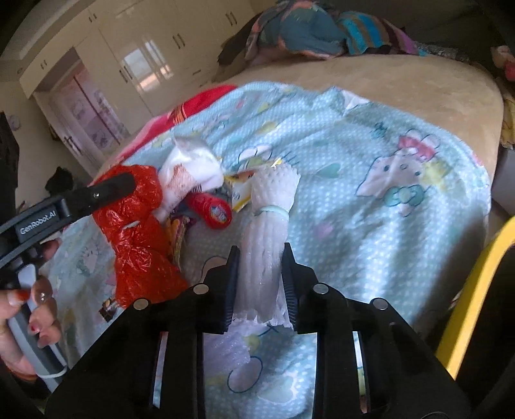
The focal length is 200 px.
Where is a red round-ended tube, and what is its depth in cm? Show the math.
Pixel: (213, 209)
Edge pixels: (200, 219), (219, 197)
Span in pixels = √((219 − 200)² + (219 − 197)²) = 29 px
Physical span ≈ 3.1 cm
Distance = focal length × physical span ÷ span in pixels = 200 × 3.1 ÷ 29 = 21.4 cm
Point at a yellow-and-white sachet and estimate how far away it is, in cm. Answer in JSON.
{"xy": [241, 190], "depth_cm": 21.2}
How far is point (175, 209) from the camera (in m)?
0.224
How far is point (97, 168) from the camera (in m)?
2.252
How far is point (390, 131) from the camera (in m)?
0.188
